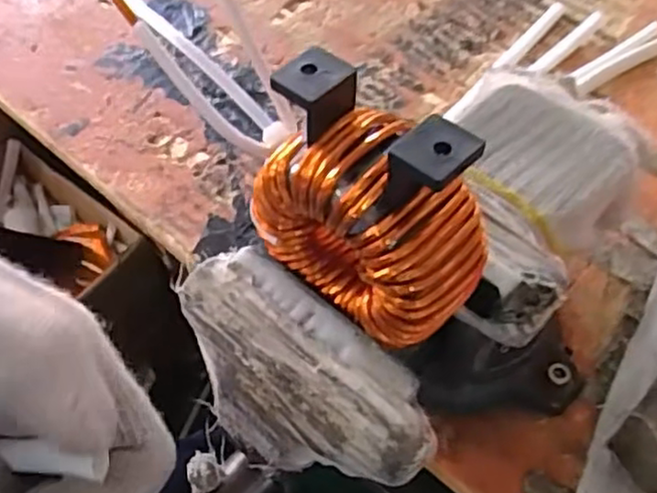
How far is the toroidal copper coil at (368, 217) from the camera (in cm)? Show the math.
Endpoints: (313, 48), (412, 347)
Physical span: about 10.0 cm
Apparent span = sqrt((412 - 313)^2 + (347 - 48)^2) = 315 px
Focal length: about 710 px
Depth = focal length * physical span / apparent span = 710 * 10.0 / 315 = 22.5 cm
